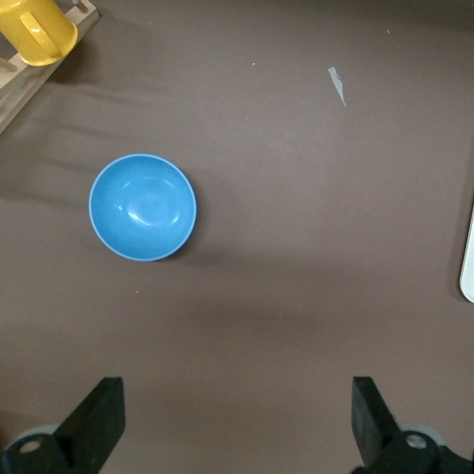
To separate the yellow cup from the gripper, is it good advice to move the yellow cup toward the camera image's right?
No
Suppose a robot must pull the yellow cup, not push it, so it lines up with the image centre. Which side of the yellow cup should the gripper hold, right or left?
Right
